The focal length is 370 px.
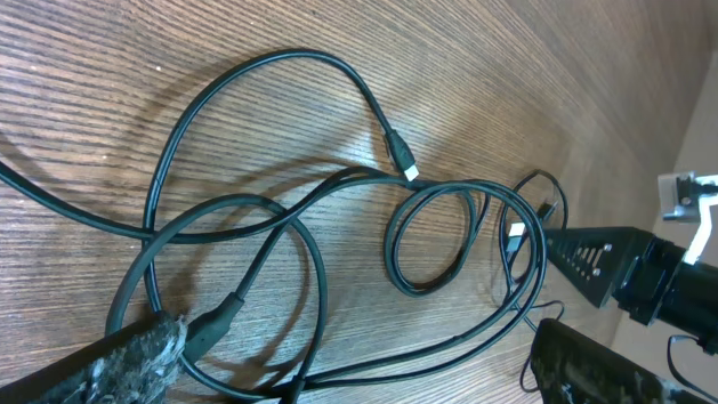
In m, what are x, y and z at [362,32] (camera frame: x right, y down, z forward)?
(0.002, -0.077, 0.168)

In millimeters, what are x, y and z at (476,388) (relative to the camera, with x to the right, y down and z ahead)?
(112, 178, 350)

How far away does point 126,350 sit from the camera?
0.244ft

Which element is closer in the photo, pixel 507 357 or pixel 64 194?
pixel 64 194

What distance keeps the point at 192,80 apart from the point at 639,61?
1.646ft

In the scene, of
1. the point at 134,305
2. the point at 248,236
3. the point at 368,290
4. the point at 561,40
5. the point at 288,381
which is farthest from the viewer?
the point at 561,40

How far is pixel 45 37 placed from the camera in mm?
102

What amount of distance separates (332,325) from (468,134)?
0.479 feet

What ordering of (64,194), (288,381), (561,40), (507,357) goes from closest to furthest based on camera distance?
1. (64,194)
2. (288,381)
3. (561,40)
4. (507,357)

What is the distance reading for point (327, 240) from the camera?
0.607 ft

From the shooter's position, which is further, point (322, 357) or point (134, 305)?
point (322, 357)

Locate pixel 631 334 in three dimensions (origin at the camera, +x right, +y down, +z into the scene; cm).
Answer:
(54.1, 26.4, 72.3)

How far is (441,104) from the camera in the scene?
0.22m

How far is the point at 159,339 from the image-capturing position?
0.285 ft

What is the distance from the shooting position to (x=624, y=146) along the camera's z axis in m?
0.47

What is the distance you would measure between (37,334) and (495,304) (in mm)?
315

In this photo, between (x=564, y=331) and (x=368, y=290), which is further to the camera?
(x=368, y=290)

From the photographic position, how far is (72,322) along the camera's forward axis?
0.402 ft

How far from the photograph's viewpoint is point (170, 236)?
0.420ft

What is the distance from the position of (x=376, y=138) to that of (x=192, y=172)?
0.299 ft

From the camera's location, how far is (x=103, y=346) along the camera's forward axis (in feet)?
0.23

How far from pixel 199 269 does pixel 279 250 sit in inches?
1.39

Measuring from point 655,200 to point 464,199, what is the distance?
0.64 m
